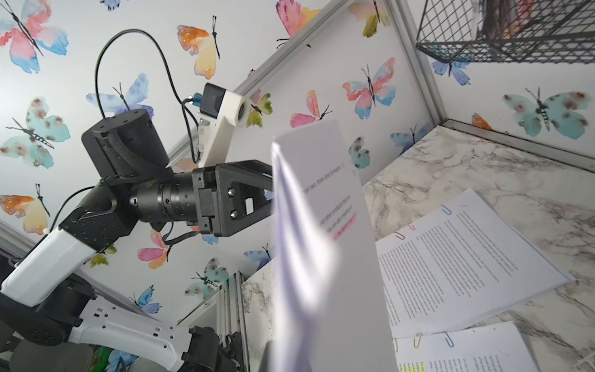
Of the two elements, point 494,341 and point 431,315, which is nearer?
point 494,341

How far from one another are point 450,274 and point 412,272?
0.204ft

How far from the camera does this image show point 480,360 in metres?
0.381

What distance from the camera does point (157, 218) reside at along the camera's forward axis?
305 mm

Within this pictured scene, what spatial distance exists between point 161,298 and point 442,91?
0.969 meters

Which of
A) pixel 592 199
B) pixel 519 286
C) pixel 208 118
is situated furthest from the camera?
pixel 592 199

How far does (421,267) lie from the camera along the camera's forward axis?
521mm

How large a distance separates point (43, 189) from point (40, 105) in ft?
0.595

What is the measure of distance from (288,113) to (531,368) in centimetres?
62.7

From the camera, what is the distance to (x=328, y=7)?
0.627m

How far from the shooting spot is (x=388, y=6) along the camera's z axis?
0.684m

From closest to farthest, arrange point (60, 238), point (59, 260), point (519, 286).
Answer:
point (60, 238)
point (59, 260)
point (519, 286)

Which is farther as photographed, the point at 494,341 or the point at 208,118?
the point at 494,341

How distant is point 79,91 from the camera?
57.9 cm

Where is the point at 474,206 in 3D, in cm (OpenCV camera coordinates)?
(33.4, 3.8, 54.4)

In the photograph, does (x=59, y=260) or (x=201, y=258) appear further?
(x=201, y=258)

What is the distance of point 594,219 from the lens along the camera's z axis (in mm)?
428

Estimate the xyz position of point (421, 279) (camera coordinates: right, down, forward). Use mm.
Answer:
(222, 160, 504)

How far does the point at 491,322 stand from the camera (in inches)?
15.92

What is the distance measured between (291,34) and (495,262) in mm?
595

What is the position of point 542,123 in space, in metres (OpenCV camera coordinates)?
(0.462, -0.108, 0.561)

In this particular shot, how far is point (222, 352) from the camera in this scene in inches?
22.43

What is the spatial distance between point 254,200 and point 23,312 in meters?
0.384
